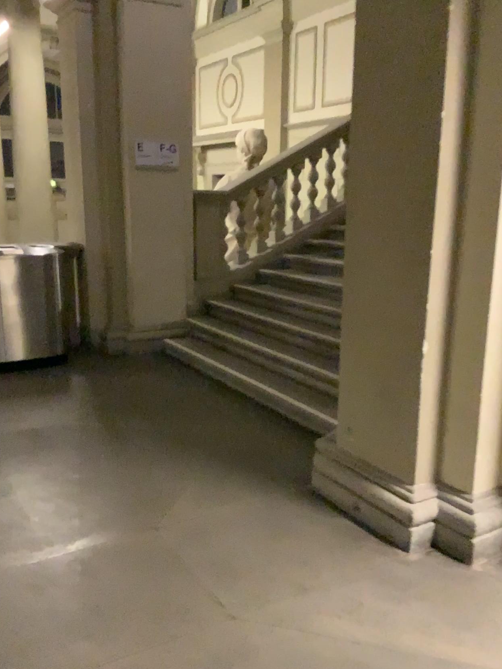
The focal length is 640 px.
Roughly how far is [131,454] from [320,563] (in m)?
1.48

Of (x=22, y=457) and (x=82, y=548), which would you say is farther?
(x=22, y=457)

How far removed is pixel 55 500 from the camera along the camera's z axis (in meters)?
3.14

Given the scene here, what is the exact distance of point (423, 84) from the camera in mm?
2537

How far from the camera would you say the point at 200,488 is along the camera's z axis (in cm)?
330

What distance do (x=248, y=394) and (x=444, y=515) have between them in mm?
2134

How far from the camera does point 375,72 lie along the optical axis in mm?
2755

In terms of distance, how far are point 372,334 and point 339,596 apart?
3.76ft

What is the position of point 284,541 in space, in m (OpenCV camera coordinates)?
(0.15, 0.90, 2.78)

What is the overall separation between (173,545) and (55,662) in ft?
2.55

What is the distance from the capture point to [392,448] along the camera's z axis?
2.89 m

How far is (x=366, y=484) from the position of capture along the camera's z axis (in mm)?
2939

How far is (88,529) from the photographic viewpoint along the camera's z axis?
2.86 metres

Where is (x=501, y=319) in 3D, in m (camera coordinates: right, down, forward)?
(1.00, -0.06, 2.58)

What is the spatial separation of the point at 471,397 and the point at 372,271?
0.70 metres

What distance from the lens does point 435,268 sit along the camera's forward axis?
2.62 m

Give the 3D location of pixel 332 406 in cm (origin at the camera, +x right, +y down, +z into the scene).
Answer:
(54, 48, 423)

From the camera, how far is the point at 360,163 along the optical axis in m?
2.85

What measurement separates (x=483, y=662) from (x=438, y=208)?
1.65 metres
